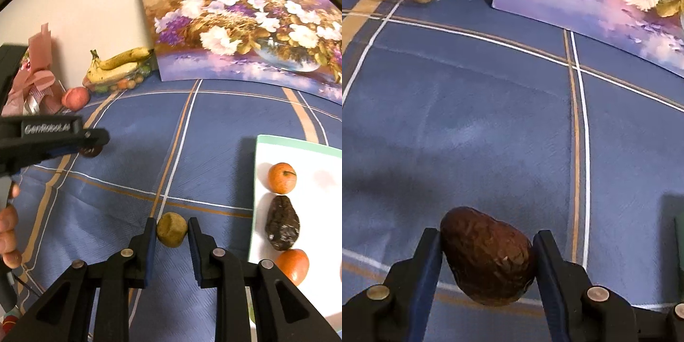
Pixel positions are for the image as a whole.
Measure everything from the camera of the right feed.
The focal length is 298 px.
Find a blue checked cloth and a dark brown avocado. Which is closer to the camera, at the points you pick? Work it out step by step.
Blue checked cloth: pixel (391, 127), depth ≈ 20.9 cm
Dark brown avocado: pixel (487, 263), depth ≈ 9.7 cm
Compare the depths: 9.7 < 20.9
Closer: dark brown avocado
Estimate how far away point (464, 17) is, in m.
0.288
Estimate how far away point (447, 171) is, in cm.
20.3
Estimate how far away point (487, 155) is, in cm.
21.6
